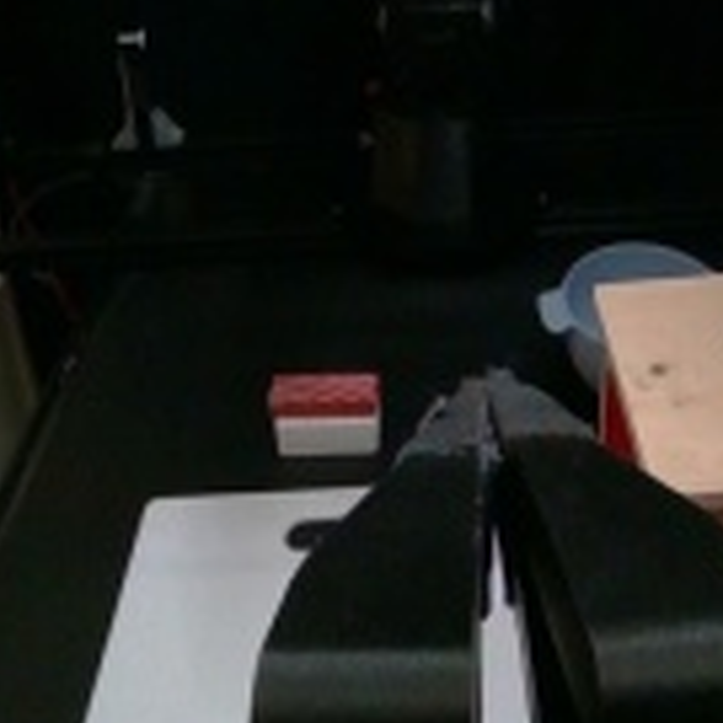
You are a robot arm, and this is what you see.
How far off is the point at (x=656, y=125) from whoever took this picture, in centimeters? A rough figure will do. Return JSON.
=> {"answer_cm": 89}
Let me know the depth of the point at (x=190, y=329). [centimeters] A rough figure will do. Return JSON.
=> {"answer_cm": 68}
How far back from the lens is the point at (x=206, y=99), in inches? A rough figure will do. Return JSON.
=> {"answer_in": 37}
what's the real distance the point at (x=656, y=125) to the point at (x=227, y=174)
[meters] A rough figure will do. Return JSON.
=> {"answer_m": 0.46}
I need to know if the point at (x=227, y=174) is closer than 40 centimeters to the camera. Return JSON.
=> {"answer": false}
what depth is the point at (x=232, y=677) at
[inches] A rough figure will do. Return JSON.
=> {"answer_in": 18}
